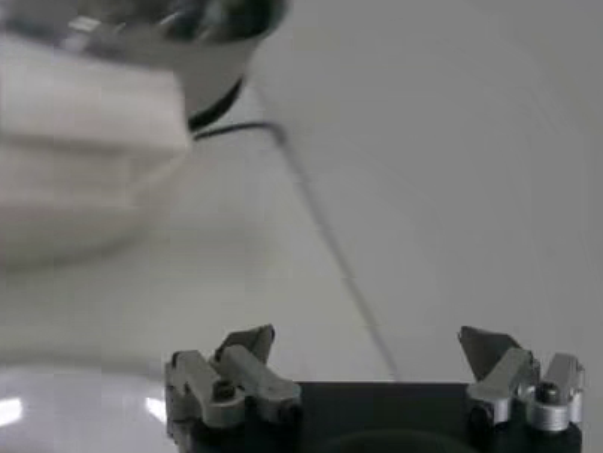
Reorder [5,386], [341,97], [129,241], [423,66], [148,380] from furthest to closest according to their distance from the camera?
1. [341,97]
2. [423,66]
3. [129,241]
4. [148,380]
5. [5,386]

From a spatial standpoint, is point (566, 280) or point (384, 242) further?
point (384, 242)

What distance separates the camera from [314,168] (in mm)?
550

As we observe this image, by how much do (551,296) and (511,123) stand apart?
153 millimetres

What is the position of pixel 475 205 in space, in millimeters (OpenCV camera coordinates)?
(163, -19, 442)

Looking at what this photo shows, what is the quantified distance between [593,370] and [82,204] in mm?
409

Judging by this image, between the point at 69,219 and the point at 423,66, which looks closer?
the point at 69,219

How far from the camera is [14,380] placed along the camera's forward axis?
1.038 feet

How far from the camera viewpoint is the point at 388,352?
486 mm

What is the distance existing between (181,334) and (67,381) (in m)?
0.083

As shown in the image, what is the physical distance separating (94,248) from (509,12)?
40.1 cm

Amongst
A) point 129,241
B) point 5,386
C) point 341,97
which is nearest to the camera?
point 5,386

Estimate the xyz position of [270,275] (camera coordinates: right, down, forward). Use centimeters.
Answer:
(-2.7, 4.5, 45.5)

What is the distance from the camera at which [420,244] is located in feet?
1.637

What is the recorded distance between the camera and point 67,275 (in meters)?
0.364

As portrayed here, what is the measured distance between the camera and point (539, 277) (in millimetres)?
385

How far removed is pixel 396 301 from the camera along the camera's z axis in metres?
0.522

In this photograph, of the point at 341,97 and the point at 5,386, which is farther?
the point at 341,97

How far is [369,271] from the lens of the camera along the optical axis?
0.523 metres

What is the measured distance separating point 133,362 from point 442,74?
15.01 inches

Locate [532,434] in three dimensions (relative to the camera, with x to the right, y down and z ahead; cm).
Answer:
(6.8, 6.1, 13.8)

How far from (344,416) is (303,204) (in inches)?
14.85

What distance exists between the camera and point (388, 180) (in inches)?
21.29
